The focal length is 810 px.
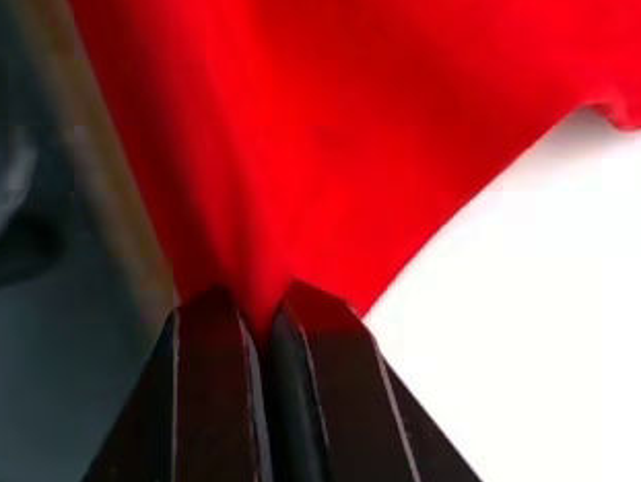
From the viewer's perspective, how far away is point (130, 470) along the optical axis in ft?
0.205

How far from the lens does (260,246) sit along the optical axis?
0.086 meters

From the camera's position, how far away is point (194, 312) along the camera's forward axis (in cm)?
7.9

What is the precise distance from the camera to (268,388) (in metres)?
0.079

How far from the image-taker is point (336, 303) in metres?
0.083

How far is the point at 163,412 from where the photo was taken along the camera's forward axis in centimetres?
6.6

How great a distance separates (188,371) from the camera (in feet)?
0.231

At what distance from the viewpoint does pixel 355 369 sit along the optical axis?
0.241 ft
